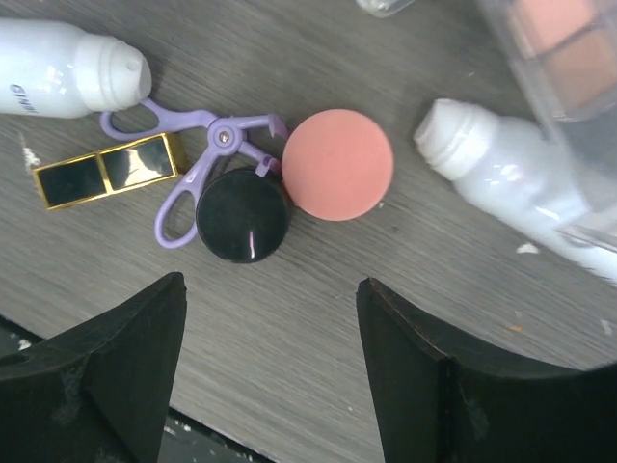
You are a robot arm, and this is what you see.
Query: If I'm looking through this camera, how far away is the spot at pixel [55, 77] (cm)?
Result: About 17.7 centimeters.
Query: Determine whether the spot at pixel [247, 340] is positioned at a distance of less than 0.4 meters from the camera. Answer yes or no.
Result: Yes.
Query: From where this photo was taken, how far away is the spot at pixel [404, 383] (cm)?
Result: About 9.8 centimeters.
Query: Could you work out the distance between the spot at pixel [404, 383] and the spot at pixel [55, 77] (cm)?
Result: About 18.7 centimeters.
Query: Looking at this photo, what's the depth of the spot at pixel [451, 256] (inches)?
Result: About 9.2 inches.
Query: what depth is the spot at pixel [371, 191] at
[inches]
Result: About 8.3 inches.
